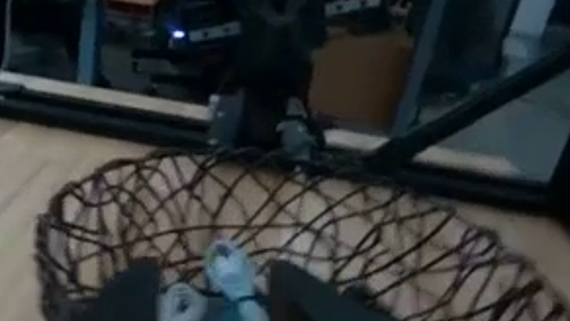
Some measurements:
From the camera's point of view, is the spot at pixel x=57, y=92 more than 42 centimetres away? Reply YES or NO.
YES
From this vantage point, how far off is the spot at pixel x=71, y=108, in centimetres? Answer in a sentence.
Along the camera's viewing axis, the spot at pixel x=71, y=108 is 80.5 centimetres out.
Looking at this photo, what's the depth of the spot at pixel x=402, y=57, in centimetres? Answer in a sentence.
The distance from the camera to the spot at pixel x=402, y=57 is 241.8 centimetres.
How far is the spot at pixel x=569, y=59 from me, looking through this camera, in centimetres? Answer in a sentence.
The spot at pixel x=569, y=59 is at a depth of 74.5 centimetres.
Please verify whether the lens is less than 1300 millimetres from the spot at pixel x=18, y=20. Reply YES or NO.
NO
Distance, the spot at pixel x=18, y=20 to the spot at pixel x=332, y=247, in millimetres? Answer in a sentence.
The spot at pixel x=332, y=247 lies at a distance from the spot at pixel x=18, y=20 of about 2868 millimetres.
